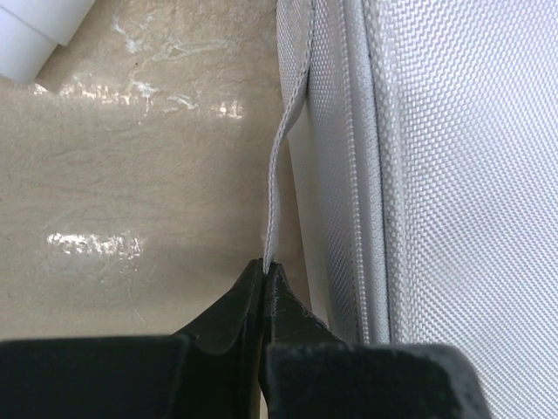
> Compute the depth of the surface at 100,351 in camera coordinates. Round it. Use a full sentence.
In camera coordinates, the surface at 100,351 has a depth of 3 centimetres.
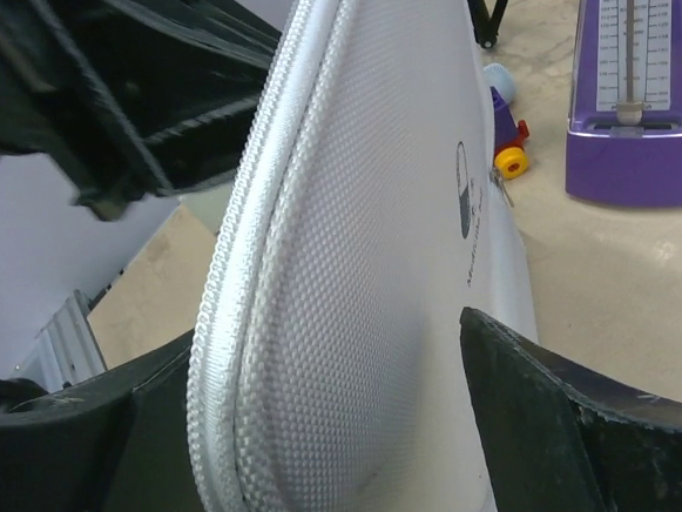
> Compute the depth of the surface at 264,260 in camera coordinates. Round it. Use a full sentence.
In camera coordinates, the surface at 264,260 has a depth of 8 centimetres.
